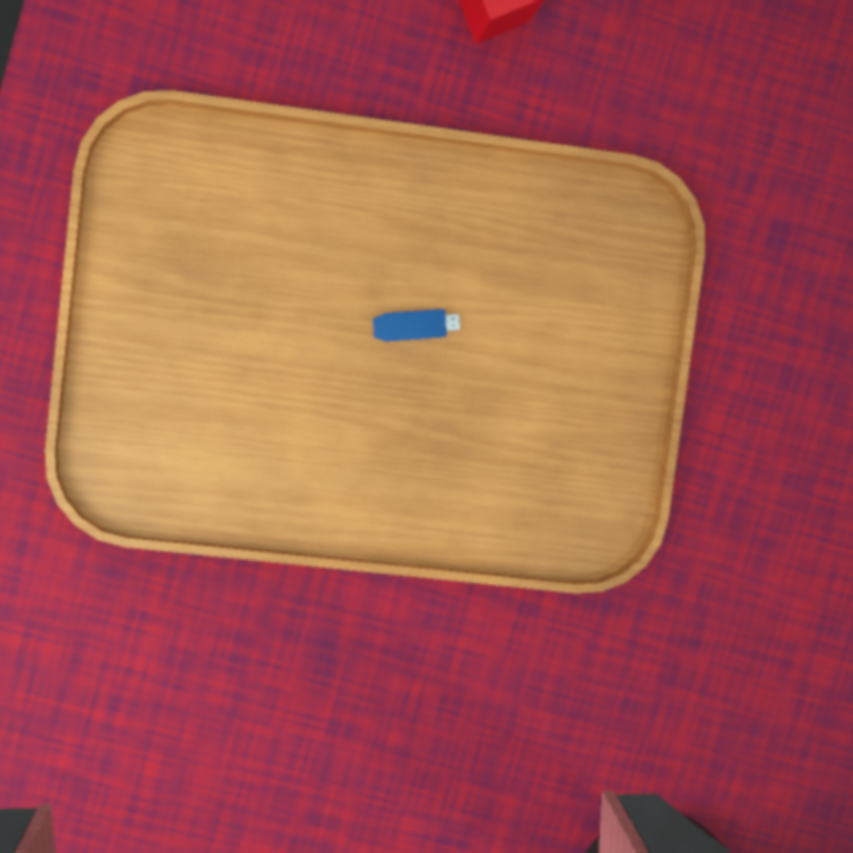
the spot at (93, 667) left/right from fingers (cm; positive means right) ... -11
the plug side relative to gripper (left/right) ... right
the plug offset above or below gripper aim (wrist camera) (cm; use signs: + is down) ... -6
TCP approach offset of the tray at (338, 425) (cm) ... 29
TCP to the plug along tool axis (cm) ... 30
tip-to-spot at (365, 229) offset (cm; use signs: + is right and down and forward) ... 2, -11, 31
